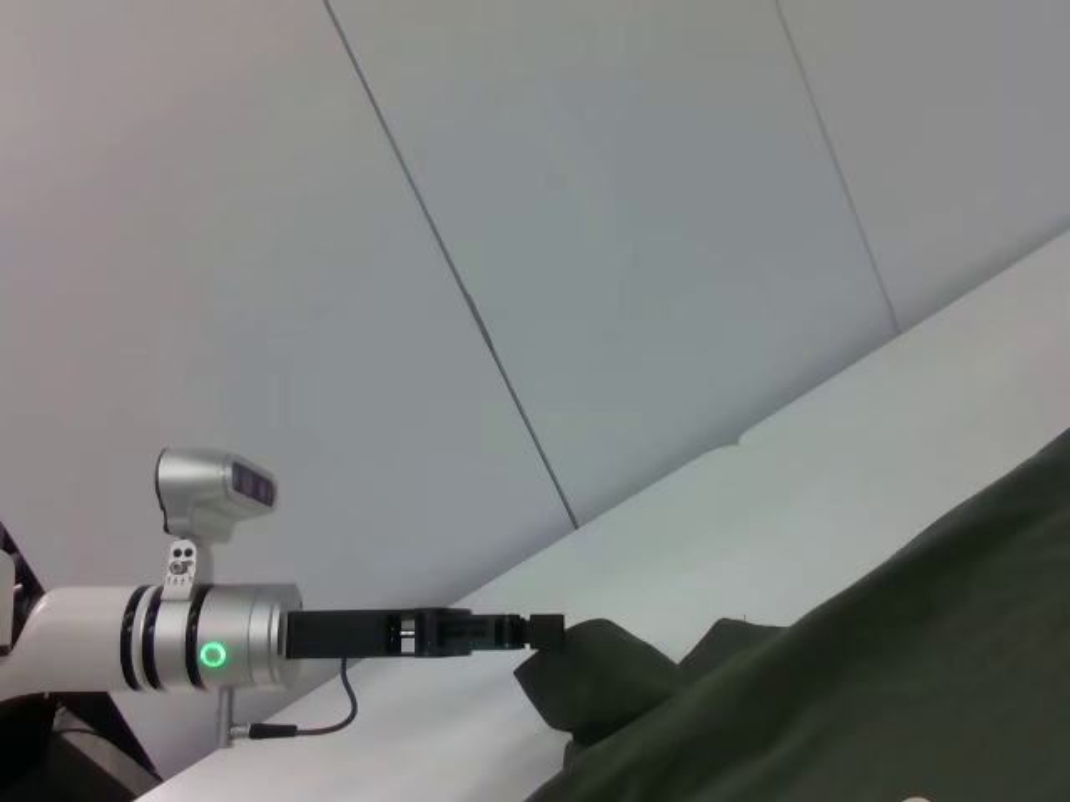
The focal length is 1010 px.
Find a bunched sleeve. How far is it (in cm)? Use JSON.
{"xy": [602, 670], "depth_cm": 56.7}
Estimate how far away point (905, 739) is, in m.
0.445
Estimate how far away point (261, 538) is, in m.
0.813
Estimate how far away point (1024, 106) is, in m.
1.039
